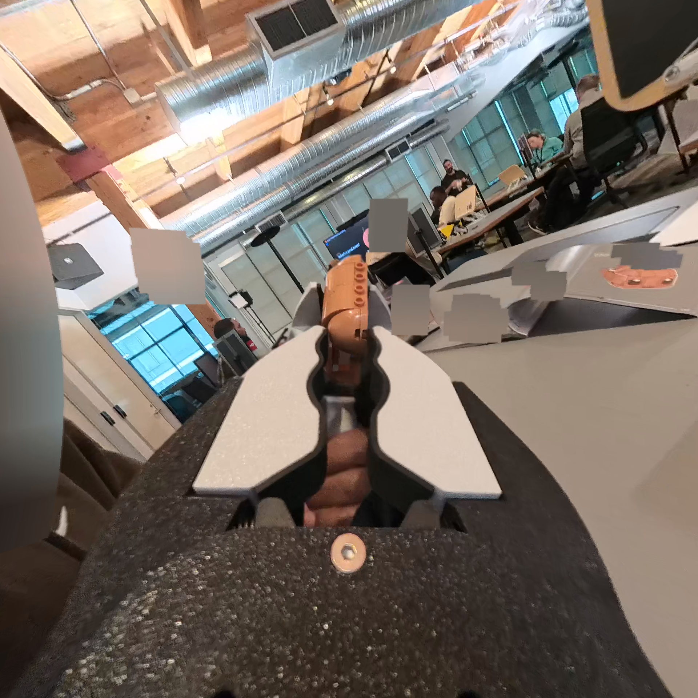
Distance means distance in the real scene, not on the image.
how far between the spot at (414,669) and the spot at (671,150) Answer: That's roughly 481.9 centimeters.
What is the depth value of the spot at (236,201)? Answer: 443.1 centimeters from the camera.
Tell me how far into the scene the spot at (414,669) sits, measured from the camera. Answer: Looks like 3.9 centimeters.
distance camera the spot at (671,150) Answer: I'd estimate 295.4 centimeters.
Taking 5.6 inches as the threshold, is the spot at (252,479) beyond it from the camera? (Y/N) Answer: N
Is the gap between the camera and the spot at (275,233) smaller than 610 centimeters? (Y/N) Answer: Y
